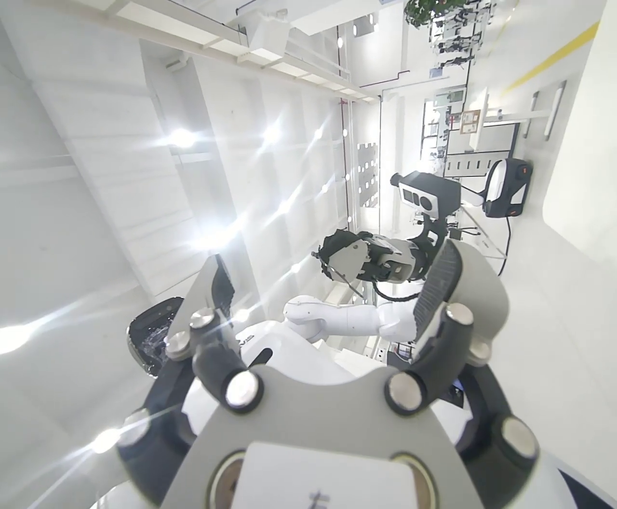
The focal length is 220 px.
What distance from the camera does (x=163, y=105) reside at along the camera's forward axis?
315.5cm

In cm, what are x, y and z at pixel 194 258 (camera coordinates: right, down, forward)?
(-216.8, 33.9, 350.9)

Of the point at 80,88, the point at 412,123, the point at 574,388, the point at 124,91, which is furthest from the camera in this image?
the point at 412,123

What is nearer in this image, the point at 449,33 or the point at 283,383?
the point at 283,383

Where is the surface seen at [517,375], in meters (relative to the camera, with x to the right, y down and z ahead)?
(1.550, 1.120, 1.747)

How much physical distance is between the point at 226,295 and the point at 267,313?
5.384 meters

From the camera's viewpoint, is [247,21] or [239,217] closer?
[247,21]

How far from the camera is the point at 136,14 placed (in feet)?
6.634

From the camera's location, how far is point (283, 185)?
5.131 m

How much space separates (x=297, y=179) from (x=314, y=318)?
5416 millimetres

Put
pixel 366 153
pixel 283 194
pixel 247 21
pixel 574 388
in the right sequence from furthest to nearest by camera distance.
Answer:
pixel 366 153 > pixel 283 194 > pixel 247 21 > pixel 574 388

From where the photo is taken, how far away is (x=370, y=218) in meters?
8.324

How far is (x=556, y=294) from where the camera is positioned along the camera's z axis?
5.296ft

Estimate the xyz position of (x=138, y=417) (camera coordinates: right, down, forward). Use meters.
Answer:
(-0.059, 0.056, 0.067)

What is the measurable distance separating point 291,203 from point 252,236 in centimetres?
151.9

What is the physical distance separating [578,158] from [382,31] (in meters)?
8.244

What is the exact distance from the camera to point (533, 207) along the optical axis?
214.6 cm

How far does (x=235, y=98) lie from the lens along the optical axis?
3953 millimetres

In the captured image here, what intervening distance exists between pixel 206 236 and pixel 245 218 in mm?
769

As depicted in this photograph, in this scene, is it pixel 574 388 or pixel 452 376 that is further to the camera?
pixel 574 388

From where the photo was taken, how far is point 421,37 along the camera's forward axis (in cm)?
602.5

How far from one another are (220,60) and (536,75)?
407.3 centimetres

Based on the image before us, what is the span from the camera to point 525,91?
8.480ft
